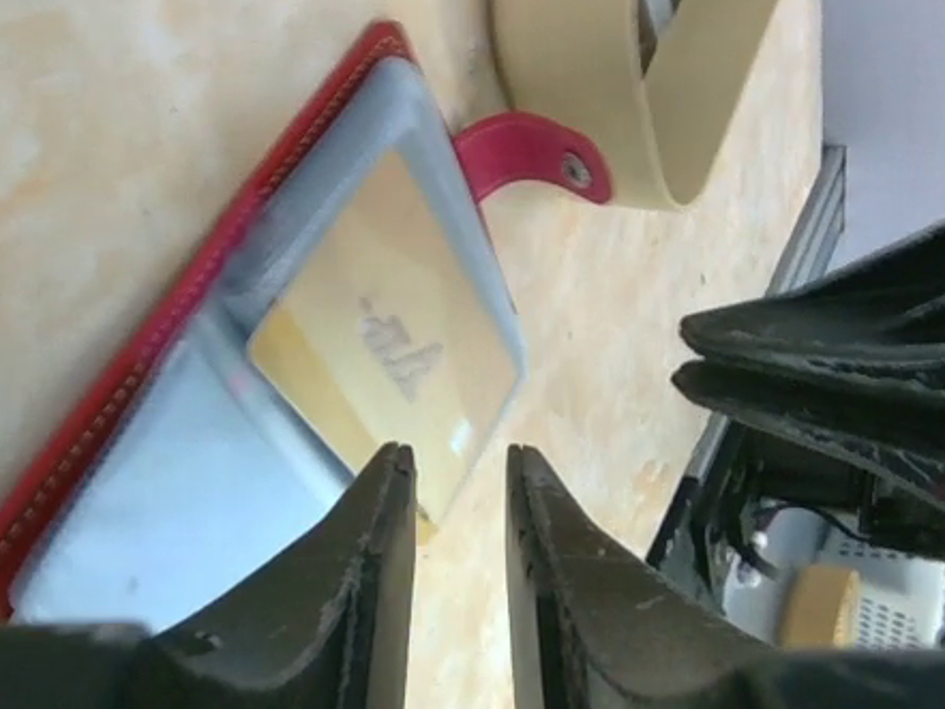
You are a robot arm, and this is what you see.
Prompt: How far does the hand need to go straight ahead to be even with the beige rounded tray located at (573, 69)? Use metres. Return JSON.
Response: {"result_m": 0.129}

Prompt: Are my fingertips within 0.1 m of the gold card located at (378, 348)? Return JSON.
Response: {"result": true}

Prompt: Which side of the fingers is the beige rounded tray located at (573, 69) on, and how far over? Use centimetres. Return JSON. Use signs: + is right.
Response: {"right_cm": 2.9}

